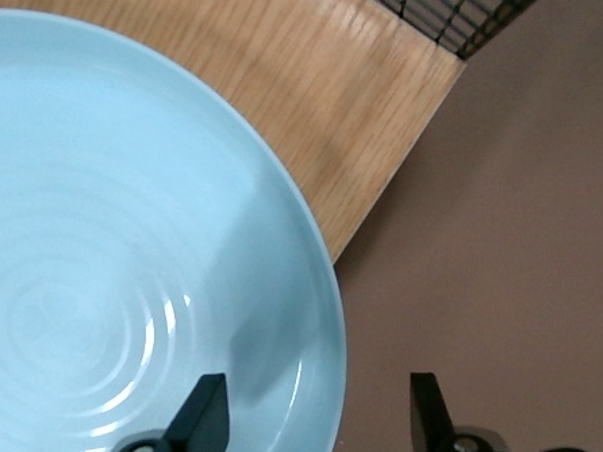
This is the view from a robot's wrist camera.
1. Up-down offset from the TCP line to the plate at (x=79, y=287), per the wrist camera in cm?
3.3 up
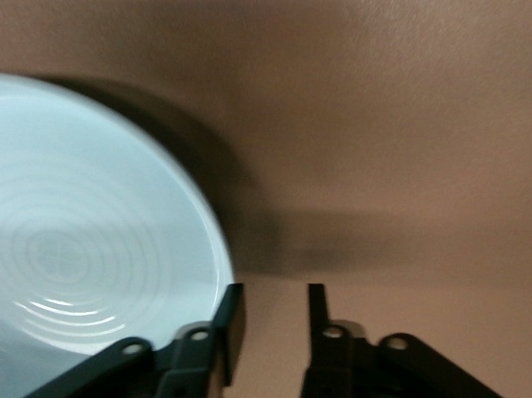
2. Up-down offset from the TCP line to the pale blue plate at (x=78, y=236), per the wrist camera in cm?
3.1 up
